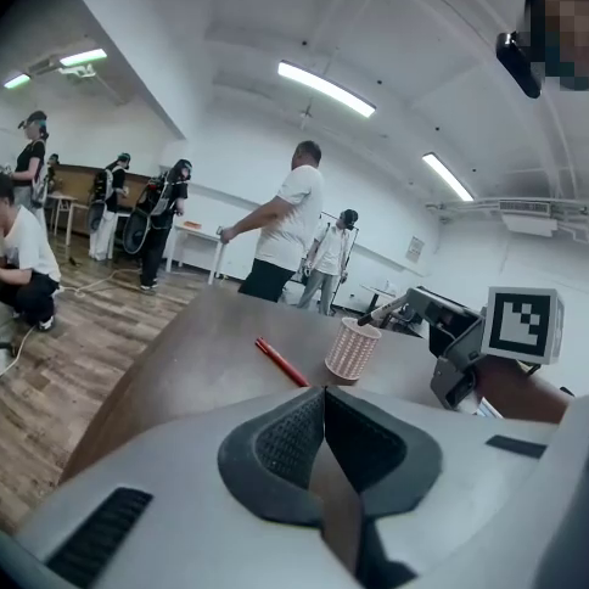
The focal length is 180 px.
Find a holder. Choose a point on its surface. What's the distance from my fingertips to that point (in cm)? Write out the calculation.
Where the fingertips would meet: pixel (335, 380), depth ≈ 11.0 cm
Holder: pixel (353, 352), depth ≈ 32.6 cm
Forward = object depth − fingertip depth = 32.6 − 11.0 = 21.6 cm
Right of the fingertips ≈ 4.9 cm
Down from the fingertips ≈ 4.9 cm
Total distance = √(forward² + right² + down²) = √(21.6² + 4.9² + 4.9²) = 22.7 cm
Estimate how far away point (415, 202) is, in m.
3.704
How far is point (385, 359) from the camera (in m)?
0.485
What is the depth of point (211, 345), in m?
0.282
